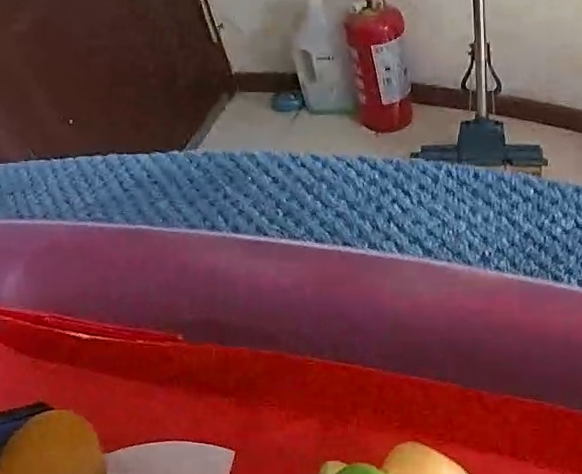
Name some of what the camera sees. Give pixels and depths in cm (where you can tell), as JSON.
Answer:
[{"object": "clear plastic jug", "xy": [318, 64]}, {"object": "orange-and-teal-handled mop", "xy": [478, 6], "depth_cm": 88.5}, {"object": "dark brown wooden door", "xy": [22, 33], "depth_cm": 84.0}, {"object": "blue woven table cover", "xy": [553, 228], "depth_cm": 18.8}, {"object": "red fire extinguisher", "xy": [378, 64], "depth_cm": 113.4}, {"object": "pale tiled floor", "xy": [270, 121], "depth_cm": 140.0}]

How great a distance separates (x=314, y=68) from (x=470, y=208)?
3.727 feet

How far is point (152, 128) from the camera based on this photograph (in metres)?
1.233

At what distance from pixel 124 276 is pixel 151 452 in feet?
0.201

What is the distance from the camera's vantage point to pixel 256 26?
4.348 feet

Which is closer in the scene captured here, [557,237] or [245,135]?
[557,237]

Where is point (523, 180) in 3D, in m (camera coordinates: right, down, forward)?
(0.092, -0.026, 0.206)

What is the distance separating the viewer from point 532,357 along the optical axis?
0.375 ft

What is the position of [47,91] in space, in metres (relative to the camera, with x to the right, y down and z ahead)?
(-0.456, -0.294, 0.929)

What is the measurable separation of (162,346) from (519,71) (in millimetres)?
1177

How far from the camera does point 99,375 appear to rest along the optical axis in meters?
0.188

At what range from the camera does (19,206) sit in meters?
0.277

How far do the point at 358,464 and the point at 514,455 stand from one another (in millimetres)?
60

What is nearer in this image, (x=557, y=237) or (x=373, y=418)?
(x=373, y=418)

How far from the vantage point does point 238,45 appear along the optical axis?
140.1 centimetres

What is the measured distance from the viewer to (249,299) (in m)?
0.137

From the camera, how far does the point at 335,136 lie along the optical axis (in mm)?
1306

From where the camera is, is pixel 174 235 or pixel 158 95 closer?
pixel 174 235
